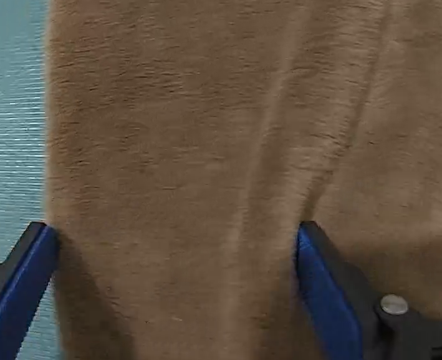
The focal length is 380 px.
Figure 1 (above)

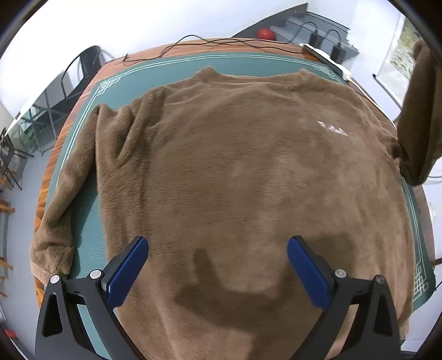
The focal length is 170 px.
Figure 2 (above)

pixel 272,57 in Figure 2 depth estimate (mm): 369
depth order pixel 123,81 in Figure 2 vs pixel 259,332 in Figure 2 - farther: pixel 123,81 in Figure 2
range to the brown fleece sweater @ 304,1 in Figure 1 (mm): 139
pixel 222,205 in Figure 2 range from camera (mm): 179
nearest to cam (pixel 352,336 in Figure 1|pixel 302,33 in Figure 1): pixel 352,336 in Figure 1
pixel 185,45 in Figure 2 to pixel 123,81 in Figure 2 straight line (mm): 264
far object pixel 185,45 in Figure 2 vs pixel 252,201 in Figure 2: pixel 185,45 in Figure 2
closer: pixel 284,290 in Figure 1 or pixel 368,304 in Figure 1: pixel 368,304 in Figure 1
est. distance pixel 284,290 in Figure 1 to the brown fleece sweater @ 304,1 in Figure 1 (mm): 108
